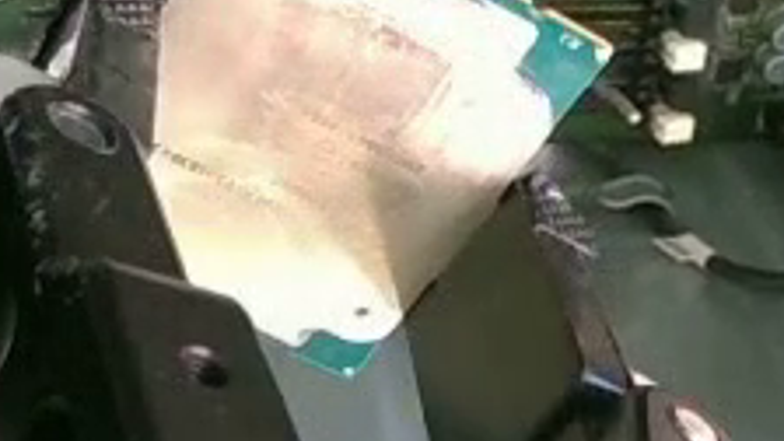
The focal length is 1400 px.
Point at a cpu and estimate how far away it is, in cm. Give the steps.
Location: (351, 120)
Opposite edges: (158, 27), (482, 215)
Size in pixels = √((482 − 158)² + (215 − 27)²) = 375 px
True size ≈ 3.9 cm
Distance from the camera = focal length × true size / size in pixels = 1400 × 3.9 / 375 = 14.6 cm
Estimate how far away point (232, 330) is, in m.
0.091
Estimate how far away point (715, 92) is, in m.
0.345
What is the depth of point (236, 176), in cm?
14.5
